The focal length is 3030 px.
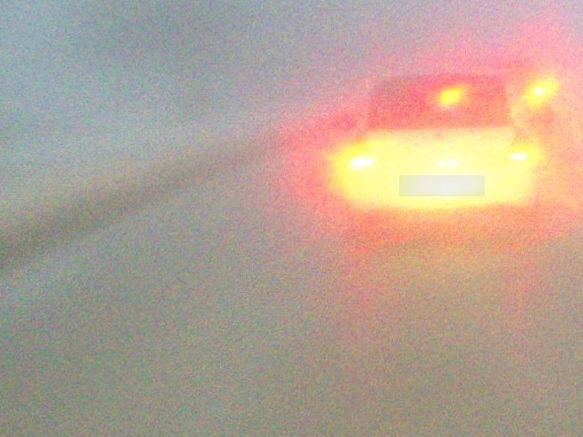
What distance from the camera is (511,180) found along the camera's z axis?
78.7ft

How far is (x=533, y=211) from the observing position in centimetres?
2388

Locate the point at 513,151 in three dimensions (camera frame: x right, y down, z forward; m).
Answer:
(1.76, -0.52, 23.98)

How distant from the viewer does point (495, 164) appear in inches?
943

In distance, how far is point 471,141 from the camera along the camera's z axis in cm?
2400

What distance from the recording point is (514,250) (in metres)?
24.0

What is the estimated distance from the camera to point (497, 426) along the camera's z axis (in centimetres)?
1280

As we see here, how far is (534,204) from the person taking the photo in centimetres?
2396

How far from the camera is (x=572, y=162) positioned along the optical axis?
24053 mm

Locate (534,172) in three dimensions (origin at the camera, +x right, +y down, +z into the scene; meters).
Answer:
(1.92, -0.36, 23.87)

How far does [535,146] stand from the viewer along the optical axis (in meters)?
24.0
